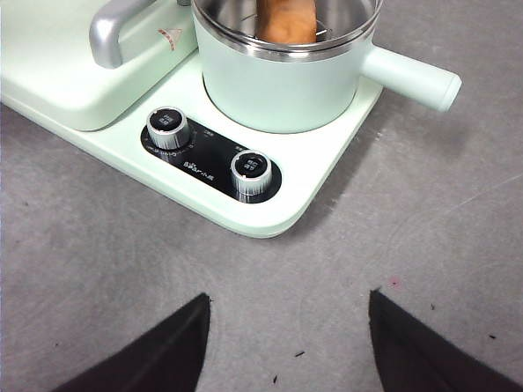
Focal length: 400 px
Q1. Relative to the gripper, is the lid at (x=54, y=78) on the left? Answer in JSON.
A1. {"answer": true}

Q2. Going 20 centimetres along the direction the fingers point: short of the lid at (x=54, y=78) still? Answer in JSON.
A2. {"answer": true}

